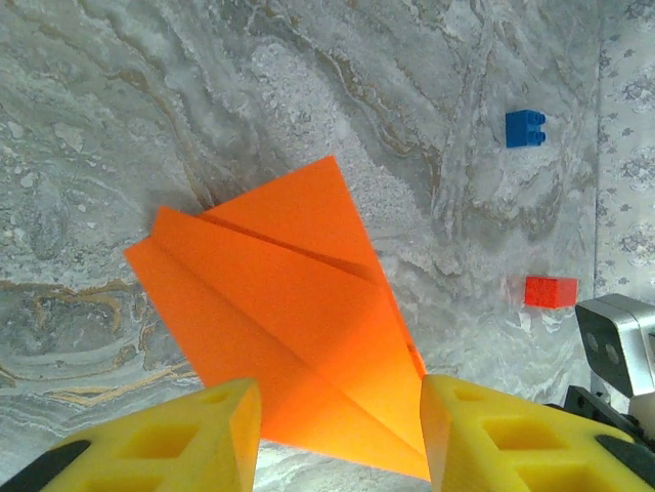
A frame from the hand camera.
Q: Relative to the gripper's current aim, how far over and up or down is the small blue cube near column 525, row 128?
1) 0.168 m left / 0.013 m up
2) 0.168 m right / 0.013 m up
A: 2)
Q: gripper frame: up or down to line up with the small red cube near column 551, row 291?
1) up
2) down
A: 2)
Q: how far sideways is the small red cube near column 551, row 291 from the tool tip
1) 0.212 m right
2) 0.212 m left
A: 1)
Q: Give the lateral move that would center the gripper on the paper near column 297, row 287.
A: 0.017 m left
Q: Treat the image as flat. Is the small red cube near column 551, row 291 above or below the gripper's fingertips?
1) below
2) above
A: 2)
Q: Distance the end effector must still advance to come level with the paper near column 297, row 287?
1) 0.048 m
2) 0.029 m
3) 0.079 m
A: 3)
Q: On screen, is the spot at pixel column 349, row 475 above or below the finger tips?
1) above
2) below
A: 2)
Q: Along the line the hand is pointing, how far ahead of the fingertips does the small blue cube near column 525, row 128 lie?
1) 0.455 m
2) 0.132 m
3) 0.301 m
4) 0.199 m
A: 3)
